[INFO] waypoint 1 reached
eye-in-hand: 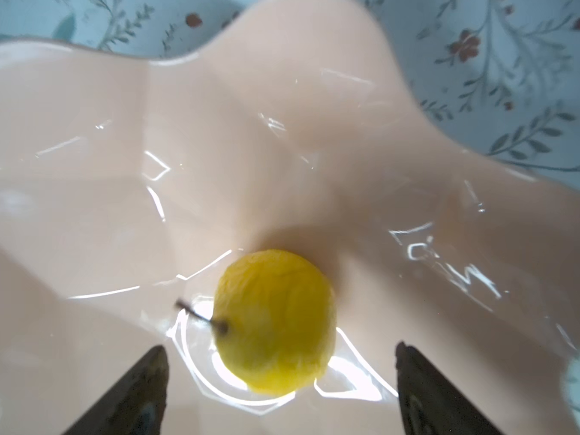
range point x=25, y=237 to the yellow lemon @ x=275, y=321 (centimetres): 10.6
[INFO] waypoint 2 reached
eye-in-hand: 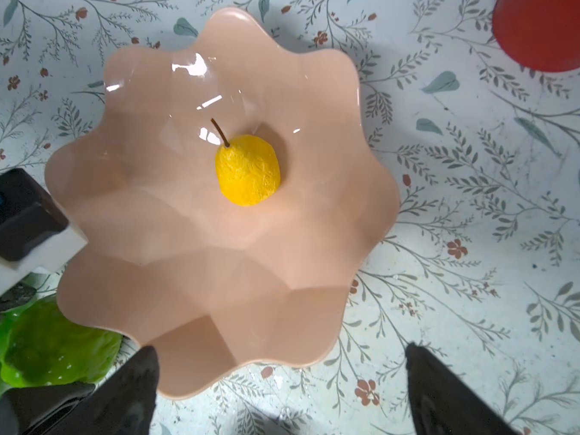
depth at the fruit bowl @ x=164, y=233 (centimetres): 25.2
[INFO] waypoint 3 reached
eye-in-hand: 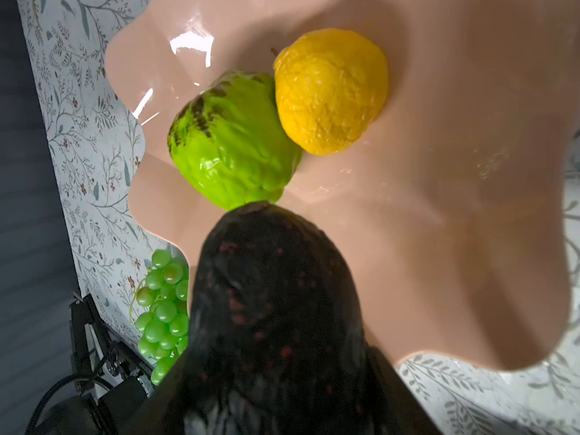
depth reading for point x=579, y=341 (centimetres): 13.4
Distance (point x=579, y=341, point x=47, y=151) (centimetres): 74.1
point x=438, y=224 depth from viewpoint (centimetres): 13.1
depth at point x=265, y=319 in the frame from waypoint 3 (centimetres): 6.8
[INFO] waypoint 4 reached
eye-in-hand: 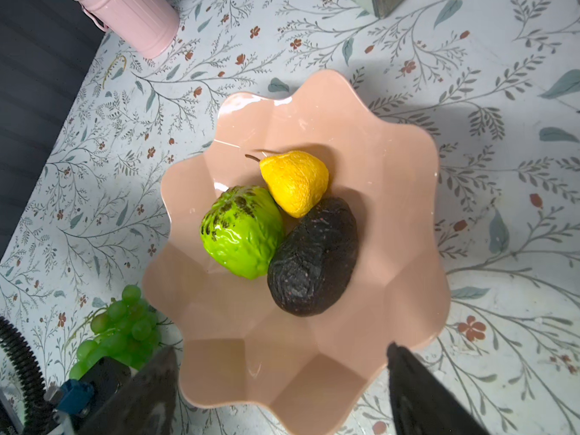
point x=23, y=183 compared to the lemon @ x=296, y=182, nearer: lemon @ x=296, y=182
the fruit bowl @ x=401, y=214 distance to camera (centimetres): 20.9
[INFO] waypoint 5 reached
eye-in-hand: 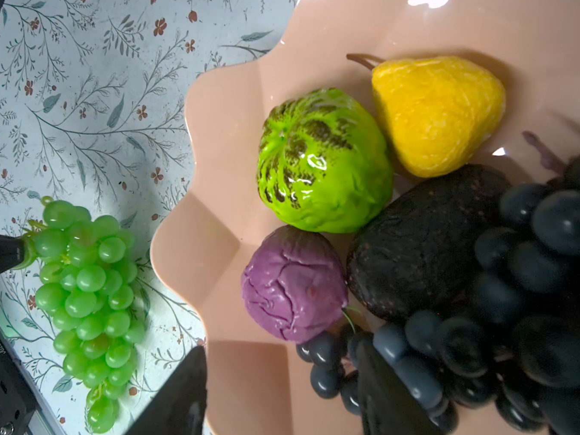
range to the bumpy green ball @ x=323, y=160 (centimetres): 12.4
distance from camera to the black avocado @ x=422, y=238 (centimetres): 13.4
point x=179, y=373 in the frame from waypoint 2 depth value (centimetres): 19.2
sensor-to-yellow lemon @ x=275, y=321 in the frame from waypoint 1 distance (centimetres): 10.6
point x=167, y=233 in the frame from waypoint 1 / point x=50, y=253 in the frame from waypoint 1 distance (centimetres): 4.7
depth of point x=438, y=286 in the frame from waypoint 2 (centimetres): 23.3
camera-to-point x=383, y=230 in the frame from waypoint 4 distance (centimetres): 22.6
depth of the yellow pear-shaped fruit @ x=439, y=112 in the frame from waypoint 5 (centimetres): 12.2
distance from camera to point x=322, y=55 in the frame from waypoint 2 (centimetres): 19.6
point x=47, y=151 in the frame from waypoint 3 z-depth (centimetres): 53.8
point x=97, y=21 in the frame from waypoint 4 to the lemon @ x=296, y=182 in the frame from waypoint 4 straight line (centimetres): 42.0
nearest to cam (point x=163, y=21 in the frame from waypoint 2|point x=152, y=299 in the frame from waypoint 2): point x=152, y=299 in the frame from waypoint 2
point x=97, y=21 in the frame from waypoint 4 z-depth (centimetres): 40.5
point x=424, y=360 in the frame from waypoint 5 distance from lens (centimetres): 12.5
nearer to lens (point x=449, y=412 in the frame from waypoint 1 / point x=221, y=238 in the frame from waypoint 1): point x=449, y=412 in the frame from waypoint 1
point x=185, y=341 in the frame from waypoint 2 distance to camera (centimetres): 21.2
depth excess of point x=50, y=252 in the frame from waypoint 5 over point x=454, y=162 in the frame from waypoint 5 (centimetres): 6.7
